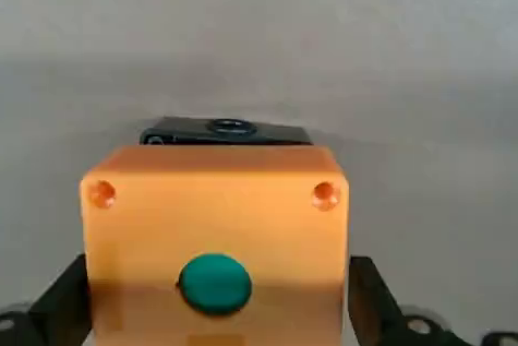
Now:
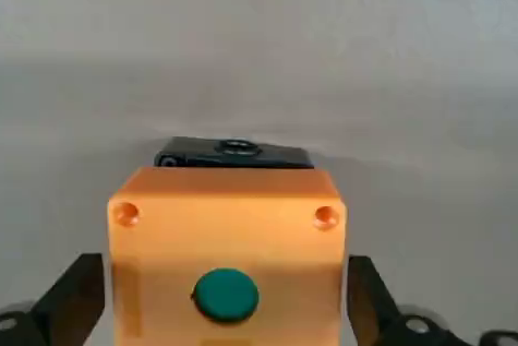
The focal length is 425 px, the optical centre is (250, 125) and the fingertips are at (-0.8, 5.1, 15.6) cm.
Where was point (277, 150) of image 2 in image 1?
[273, 128]
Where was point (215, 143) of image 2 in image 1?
[207, 122]
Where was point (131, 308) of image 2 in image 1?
[110, 299]
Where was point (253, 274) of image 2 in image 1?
[245, 259]
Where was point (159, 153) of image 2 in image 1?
[145, 131]
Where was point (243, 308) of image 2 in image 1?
[235, 298]
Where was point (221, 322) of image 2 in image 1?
[211, 314]
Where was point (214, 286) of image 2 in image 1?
[202, 274]
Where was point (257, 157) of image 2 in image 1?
[252, 135]
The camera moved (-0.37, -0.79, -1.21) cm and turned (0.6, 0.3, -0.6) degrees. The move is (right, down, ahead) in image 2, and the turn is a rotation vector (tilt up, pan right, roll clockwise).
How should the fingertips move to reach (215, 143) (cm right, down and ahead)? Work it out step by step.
Same point in image 1: (207, 122)
Lens distortion: small
Without the rotation = (207, 122) rotated by (-0.6, -0.3, 0.6) degrees = (205, 126)
Shift in y = 126 − 143 = -17 px
Pixels from centre = 126 − 125 = 1 px
Depth = (focal length × move down − pixels from centre × move ahead) ÷ shift = (425 × (-0.79) − 1 × (-1.21)) ÷ (-17) = (-335.75 − (-1.21)) ÷ (-17) = -334.54 ÷ (-17) = 19.7 cm
Right of the camera = (x − centre x) × depth ÷ focal length = (215 − 250) × 19.7 ÷ 425 = -1.6 cm
Down from the camera = (y − centre y) × depth ÷ focal length = (143 − 125) × 19.7 ÷ 425 = 0.8 cm
From the fingertips = (right, down, depth) − fingertips = (-1.6, 0.8, 19.7) − (-0.8, 5.1, 15.6) = (-0.8, -4.3, 4.1) cm
If I closed now, would that point be between the fingertips? no
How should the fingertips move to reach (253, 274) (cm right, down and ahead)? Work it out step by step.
Same point in image 1: (245, 259)
Lens distortion: small
Without the rotation = (245, 259) rotated by (-0.6, -0.3, 0.6) degrees = (241, 264)
Shift in x = 241 − 253 = -12 px
Pixels from centre = 241 − 250 = -9 px
Depth = (focal length × move right − pixels from centre × move ahead) ÷ shift = (425 × (-0.37) − (-9) × (-1.21)) ÷ (-12) = (-157.25 − 10.89) ÷ (-12) = -168.14 ÷ (-12) = 14.0 cm
Right of the camera = (x − centre x) × depth ÷ focal length = (253 − 250) × 14.0 ÷ 425 = 0.1 cm
Down from the camera = (y − centre y) × depth ÷ focal length = (274 − 125) × 14.0 ÷ 425 = 4.9 cm
From the fingertips = (right, down, depth) − fingertips = (0.1, 4.9, 14.0) − (-0.8, 5.1, 15.6) = (0.9, -0.2, -1.6) cm
If I closed now, would that point be between the fingertips? yes
